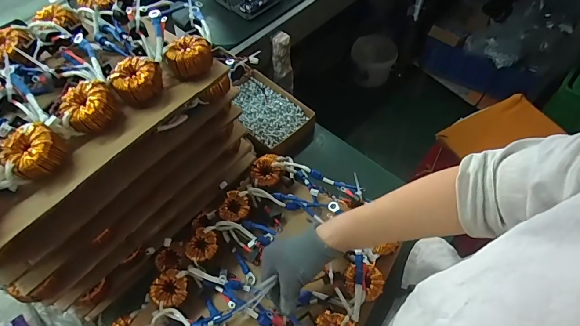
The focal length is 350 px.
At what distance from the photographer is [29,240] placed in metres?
0.424

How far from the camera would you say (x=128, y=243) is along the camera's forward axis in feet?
1.850

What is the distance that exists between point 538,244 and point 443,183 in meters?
0.149

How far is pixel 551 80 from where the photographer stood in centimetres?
161.1

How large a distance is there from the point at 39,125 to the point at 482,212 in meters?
0.512

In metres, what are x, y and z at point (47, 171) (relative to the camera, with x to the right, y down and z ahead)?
(-0.276, 0.009, 0.398)

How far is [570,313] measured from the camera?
213 mm

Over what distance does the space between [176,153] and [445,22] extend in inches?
67.80

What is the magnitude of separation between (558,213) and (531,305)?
8.1cm

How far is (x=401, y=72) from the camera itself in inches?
76.73

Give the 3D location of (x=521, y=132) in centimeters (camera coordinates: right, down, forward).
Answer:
(74.3, -9.8, 112.4)

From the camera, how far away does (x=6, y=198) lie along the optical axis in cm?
39.8

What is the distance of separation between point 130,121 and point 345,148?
0.475 meters

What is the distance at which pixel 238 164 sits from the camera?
0.683 meters

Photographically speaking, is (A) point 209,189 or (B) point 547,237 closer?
(B) point 547,237

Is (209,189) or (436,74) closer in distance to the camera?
(209,189)

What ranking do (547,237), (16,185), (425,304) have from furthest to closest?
(16,185), (425,304), (547,237)

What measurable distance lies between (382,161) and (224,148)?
5.694 ft

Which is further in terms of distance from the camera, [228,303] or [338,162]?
[338,162]

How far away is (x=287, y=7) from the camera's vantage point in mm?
1056

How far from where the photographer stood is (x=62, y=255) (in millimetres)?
474

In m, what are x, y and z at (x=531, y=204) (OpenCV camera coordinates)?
(0.220, 0.037, 0.318)

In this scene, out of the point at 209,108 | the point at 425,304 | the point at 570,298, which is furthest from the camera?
the point at 209,108
